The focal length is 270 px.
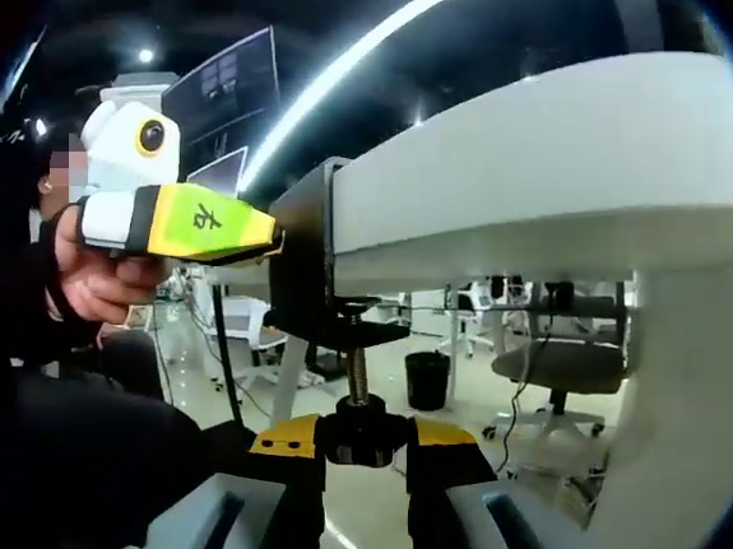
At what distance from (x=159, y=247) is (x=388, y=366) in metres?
2.262

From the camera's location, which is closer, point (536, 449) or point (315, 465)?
point (315, 465)

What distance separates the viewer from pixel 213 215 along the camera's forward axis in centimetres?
7.8

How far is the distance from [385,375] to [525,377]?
1.497 m

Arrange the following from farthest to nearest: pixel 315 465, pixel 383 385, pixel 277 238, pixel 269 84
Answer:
pixel 383 385 → pixel 269 84 → pixel 277 238 → pixel 315 465

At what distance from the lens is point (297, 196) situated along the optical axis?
0.084 m

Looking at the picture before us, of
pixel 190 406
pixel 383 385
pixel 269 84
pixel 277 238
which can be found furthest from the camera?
pixel 383 385

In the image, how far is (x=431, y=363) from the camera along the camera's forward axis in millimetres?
1365

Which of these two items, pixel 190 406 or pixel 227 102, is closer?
pixel 227 102

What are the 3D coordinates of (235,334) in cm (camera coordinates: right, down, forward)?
(-73.6, 32.9, 135.4)

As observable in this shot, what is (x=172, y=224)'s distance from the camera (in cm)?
7.6

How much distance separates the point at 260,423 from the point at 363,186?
1.499 metres

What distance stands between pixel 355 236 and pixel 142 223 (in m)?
0.083

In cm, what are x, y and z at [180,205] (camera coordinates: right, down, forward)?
(-6.5, -2.5, 7.6)

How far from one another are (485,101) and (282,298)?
87 mm

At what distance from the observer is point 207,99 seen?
2.370 feet

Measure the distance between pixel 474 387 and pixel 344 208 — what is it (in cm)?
183.1

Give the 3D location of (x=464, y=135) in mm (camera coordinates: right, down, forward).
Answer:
(17, -24, 40)

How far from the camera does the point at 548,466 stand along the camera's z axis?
2.092 feet

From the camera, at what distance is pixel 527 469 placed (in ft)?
2.199

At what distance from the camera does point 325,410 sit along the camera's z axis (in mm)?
1387

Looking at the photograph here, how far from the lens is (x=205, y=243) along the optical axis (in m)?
0.078

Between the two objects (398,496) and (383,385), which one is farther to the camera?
(383,385)
